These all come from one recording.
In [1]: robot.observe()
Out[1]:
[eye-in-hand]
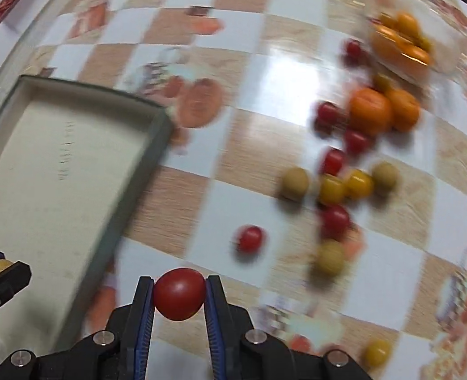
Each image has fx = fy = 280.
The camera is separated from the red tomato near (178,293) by 103 millimetres.
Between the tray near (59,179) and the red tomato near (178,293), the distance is 192 millimetres.
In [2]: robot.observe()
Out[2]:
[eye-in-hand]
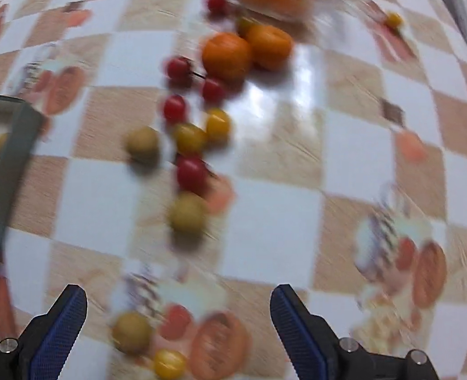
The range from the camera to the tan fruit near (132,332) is 141 millimetres.
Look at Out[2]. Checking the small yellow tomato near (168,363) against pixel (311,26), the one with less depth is the small yellow tomato near (168,363).
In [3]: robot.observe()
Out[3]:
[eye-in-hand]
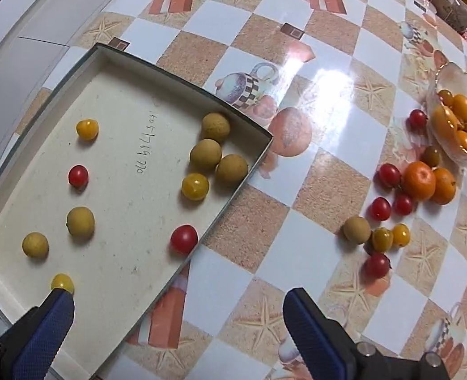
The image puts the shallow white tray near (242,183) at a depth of 214 millimetres.
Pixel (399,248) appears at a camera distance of 237 millimetres.
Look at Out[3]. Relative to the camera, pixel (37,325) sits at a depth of 67 millimetres.
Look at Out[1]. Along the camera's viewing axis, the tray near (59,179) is 222 millimetres out.
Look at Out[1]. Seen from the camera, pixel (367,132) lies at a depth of 198 millimetres.
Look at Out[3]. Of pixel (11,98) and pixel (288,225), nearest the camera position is pixel (288,225).
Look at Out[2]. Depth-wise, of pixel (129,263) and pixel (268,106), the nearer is pixel (129,263).
